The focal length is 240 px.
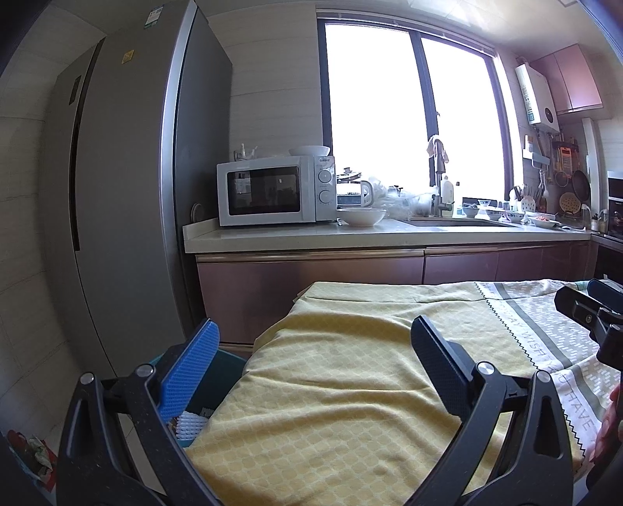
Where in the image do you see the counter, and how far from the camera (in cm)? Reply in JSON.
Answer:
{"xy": [351, 238], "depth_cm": 68.5}

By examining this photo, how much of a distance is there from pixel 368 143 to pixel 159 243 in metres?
1.199

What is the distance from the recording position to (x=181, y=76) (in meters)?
0.550

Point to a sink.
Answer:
(460, 222)

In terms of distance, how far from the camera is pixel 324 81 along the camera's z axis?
1155 millimetres

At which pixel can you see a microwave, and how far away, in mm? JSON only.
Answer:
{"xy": [273, 191], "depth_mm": 851}

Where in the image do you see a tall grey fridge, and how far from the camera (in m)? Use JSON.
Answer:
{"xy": [129, 195], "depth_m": 0.550}

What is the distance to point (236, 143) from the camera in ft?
3.739

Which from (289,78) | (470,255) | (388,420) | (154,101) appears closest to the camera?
(388,420)

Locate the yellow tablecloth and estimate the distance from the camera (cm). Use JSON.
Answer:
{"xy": [331, 409], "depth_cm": 19.1}

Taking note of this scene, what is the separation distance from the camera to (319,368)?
0.842 ft

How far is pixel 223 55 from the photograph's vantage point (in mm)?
854

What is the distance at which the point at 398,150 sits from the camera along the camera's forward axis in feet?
4.222

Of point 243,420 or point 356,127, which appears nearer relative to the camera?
point 243,420

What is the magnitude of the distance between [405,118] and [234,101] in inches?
39.87

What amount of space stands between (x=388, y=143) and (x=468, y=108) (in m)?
0.759

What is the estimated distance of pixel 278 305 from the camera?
0.728m

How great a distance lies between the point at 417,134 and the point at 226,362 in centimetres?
151.1

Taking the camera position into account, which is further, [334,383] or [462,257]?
[462,257]

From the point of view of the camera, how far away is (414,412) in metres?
0.176

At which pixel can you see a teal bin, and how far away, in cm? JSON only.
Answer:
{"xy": [228, 372], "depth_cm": 35.2}

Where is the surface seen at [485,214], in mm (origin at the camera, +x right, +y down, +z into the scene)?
(1013, -220, 1145)

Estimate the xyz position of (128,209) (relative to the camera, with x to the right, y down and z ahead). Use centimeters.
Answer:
(-56.4, -12.8, 56.0)
